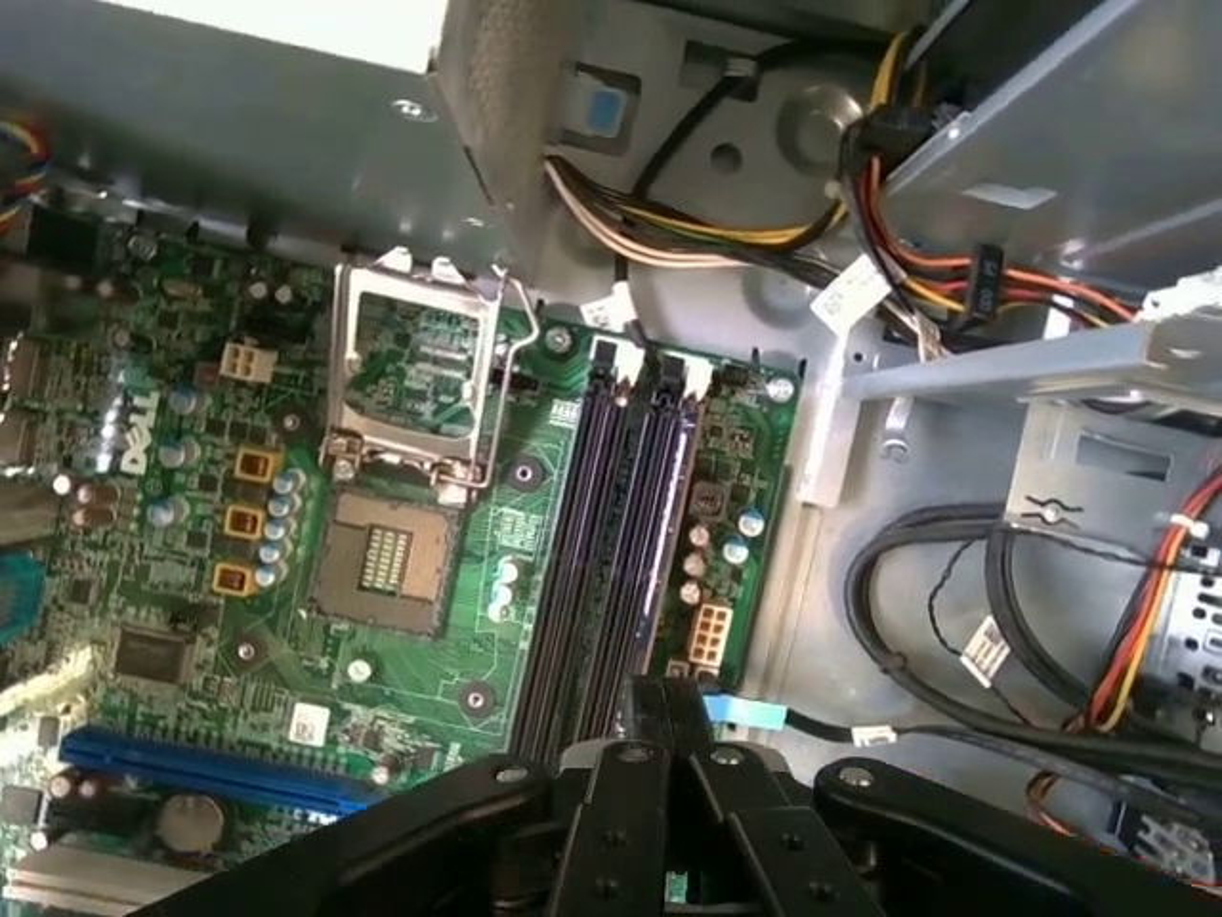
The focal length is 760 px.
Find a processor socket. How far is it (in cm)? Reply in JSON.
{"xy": [390, 553], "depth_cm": 23.9}
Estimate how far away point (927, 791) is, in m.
0.10
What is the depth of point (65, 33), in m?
0.11
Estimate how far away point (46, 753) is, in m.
0.24
